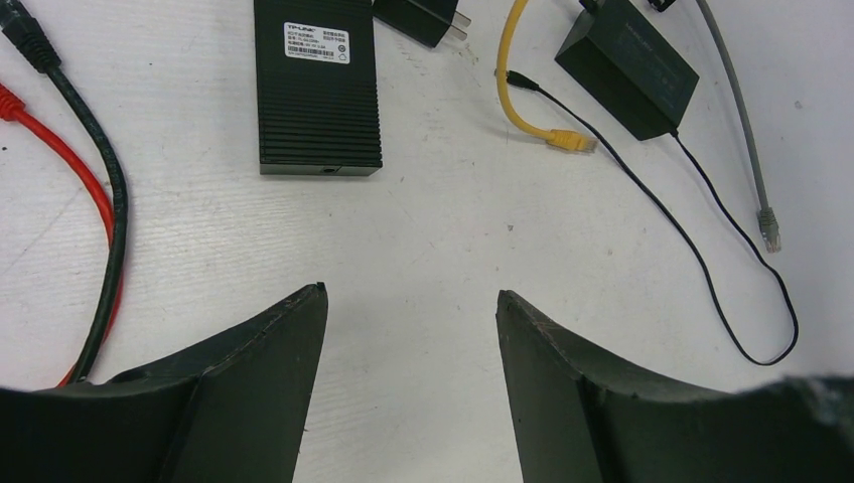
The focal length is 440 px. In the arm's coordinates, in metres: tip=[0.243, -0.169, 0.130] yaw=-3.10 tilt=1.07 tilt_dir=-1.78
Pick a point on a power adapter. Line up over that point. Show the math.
Power adapter: pixel (617, 55)
Going straight down, the gripper lands at: (335, 298)
Error right in the image ≈ 0.192 m
Error up in the image ≈ 0.177 m
Image right, in the arm's axes = (cos(yaw), sin(yaw)) = (cos(-3.10), sin(-3.10)) = (-0.999, -0.042)
Image up, in the arm's axes = (-sin(yaw), cos(yaw)) = (0.042, -0.999)
Move = error right × image right + error up × image up = 0.192 × (-0.999, -0.042) + 0.177 × (0.042, -0.999) = (-0.184, -0.185) m
Target = tip + move = (0.243, -0.169) + (-0.184, -0.185) = (0.059, -0.354) m
Length of the move = √((-0.184)² + (-0.185)²) = 0.261 m
Lined up to begin with (within 0.02 m)? 0.261 ≥ 0.02, so no
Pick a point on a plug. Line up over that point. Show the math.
Plug: pixel (425, 27)
Going straight down, the gripper lands at: (335, 298)
Error right in the image ≈ 0.048 m
Error up in the image ≈ 0.173 m
Image right, in the arm's axes = (cos(yaw), sin(yaw)) = (cos(-3.10), sin(-3.10)) = (-0.999, -0.042)
Image up, in the arm's axes = (-sin(yaw), cos(yaw)) = (0.042, -0.999)
Move = error right × image right + error up × image up = 0.048 × (-0.999, -0.042) + 0.173 × (0.042, -0.999) = (-0.041, -0.175) m
Target = tip + move = (0.243, -0.169) + (-0.041, -0.175) = (0.202, -0.344) m
Length of the move = √((-0.041)² + (-0.175)²) = 0.180 m
Lined up to begin with (within 0.02 m)? 0.180 ≥ 0.02, so no
